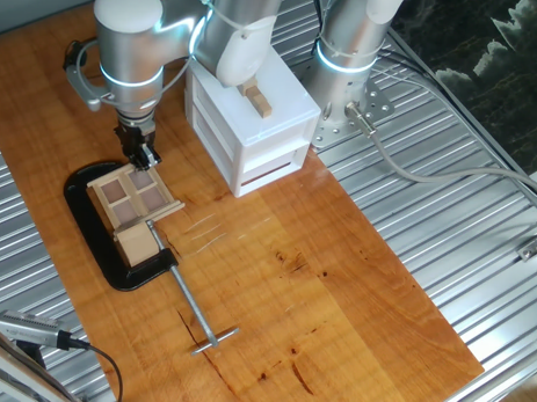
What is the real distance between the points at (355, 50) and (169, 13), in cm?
43.3
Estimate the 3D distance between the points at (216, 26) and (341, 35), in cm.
35.1
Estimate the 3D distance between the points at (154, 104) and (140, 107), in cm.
2.8
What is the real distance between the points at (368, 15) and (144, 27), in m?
0.44
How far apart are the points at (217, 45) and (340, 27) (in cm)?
34.2
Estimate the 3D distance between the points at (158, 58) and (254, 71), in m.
0.15
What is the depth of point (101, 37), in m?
0.77
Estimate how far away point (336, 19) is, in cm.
100.5
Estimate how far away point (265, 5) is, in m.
0.72
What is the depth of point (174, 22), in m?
0.77
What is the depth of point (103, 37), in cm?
76.7
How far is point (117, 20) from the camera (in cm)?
72.4
